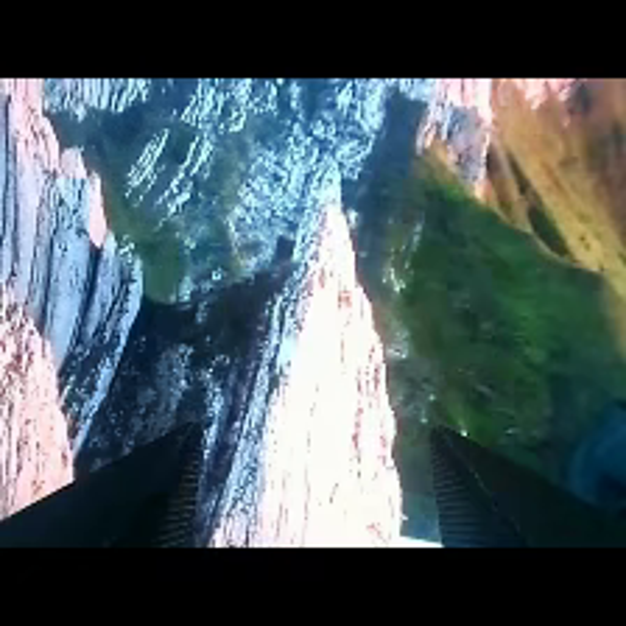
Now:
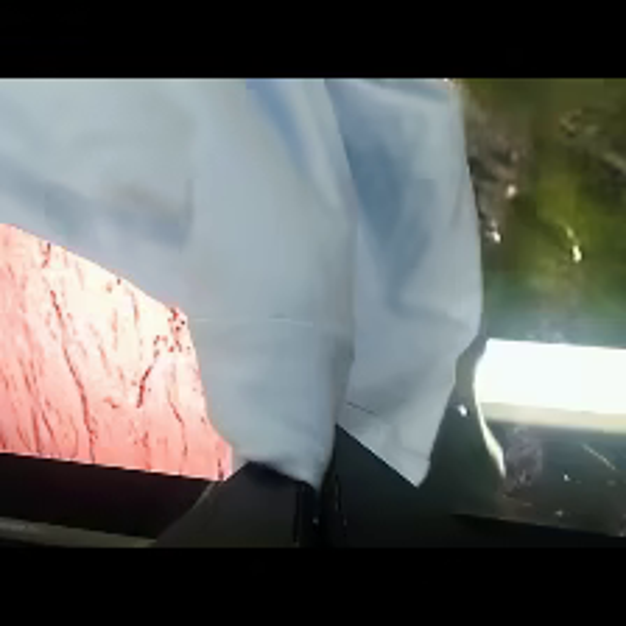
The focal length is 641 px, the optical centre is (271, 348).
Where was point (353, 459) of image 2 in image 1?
on the gripper
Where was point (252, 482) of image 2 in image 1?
on the gripper
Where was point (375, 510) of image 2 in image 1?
on the gripper
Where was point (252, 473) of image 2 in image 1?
on the gripper
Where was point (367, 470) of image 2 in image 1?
on the gripper
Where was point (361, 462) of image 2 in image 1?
on the gripper
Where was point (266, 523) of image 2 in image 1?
on the gripper
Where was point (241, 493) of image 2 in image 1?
on the gripper
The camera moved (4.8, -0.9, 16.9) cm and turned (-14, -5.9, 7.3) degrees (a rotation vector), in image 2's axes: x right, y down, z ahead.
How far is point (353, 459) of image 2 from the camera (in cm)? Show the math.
In image 1: it moves with the camera, so can't triangulate
Depth ≈ 13.9 cm
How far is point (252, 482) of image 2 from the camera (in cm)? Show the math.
In image 1: it moves with the camera, so can't triangulate
Depth ≈ 12.6 cm
